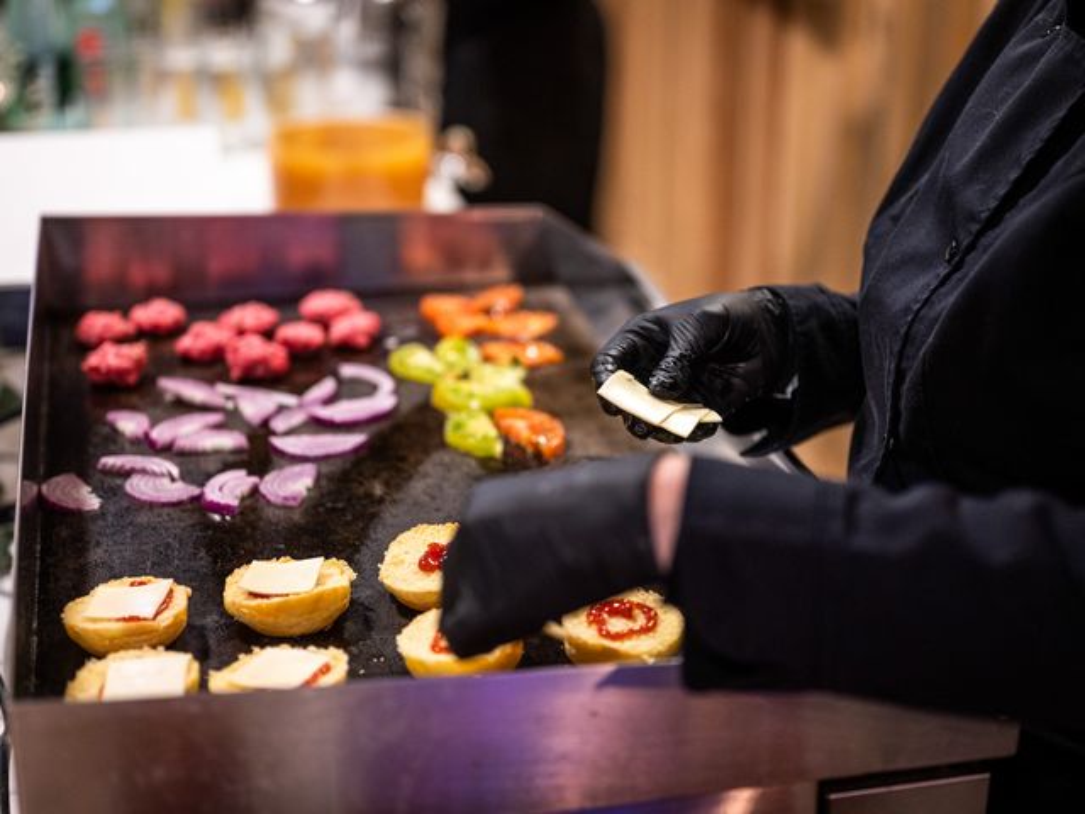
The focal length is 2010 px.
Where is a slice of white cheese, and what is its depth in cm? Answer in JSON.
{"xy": [655, 406], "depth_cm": 119.1}
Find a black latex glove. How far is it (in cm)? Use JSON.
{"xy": [545, 550], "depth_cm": 99.7}
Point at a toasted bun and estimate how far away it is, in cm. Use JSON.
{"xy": [324, 680], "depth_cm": 111.0}
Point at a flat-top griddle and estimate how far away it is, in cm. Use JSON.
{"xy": [261, 528], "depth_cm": 132.3}
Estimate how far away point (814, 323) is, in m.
1.34
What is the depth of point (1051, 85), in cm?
114.6
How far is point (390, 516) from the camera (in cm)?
134.8
